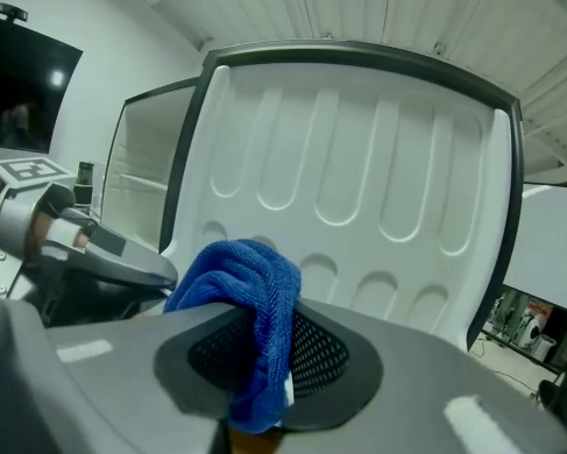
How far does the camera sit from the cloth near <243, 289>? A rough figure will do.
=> Approximately 9 centimetres.
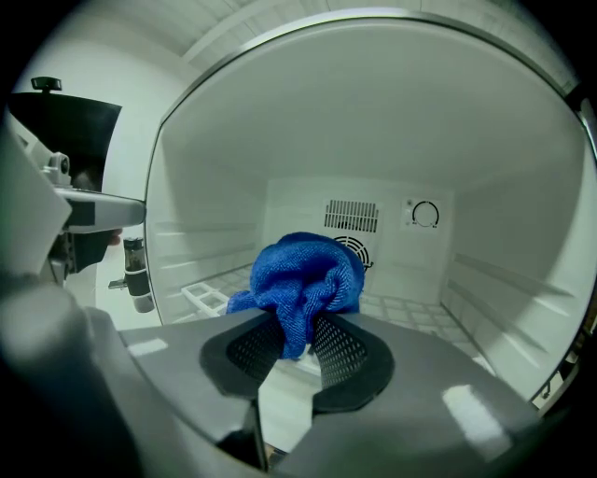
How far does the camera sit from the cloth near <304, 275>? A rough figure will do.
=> Approximately 9 centimetres.
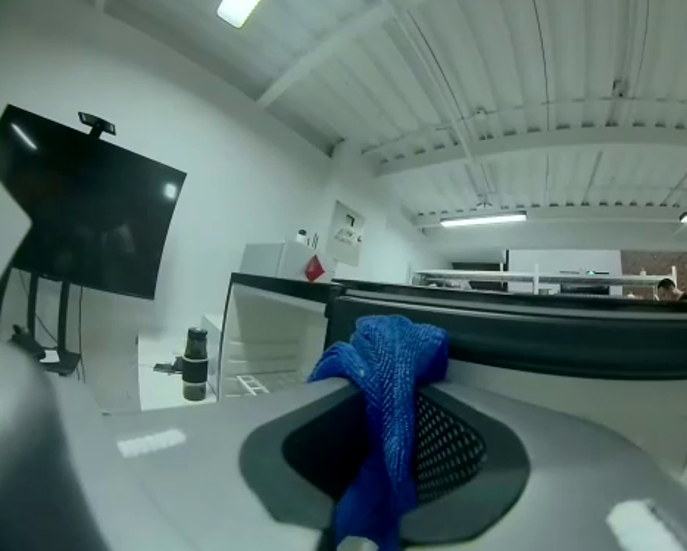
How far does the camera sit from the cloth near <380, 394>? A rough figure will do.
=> Approximately 9 centimetres.
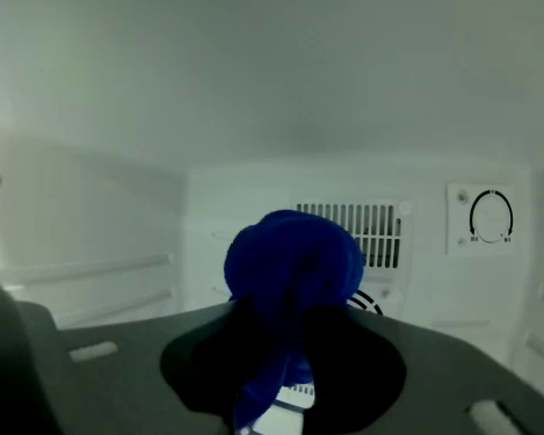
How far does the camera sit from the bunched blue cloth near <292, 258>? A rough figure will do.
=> Approximately 9 centimetres.
